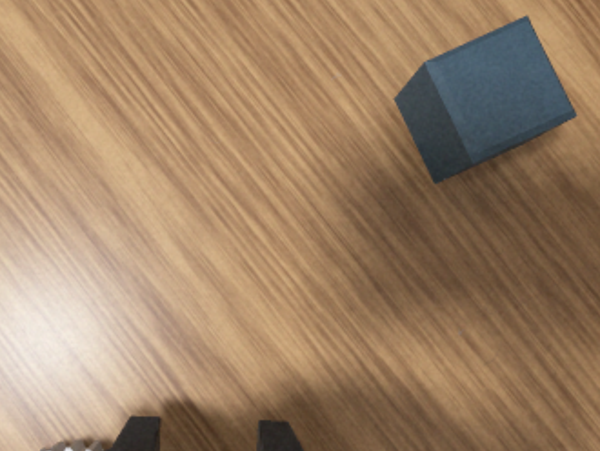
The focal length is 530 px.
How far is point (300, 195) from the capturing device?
13.4 centimetres

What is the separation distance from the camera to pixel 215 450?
123 mm

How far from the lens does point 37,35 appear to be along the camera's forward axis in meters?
0.131

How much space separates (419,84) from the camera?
0.125 m

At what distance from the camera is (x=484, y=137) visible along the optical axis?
0.383ft

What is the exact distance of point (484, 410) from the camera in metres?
0.133

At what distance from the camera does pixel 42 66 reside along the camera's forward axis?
13.0cm

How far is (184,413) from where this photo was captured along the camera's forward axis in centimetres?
12.3

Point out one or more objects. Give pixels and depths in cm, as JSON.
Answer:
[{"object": "cube", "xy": [482, 100], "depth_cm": 11.8}]
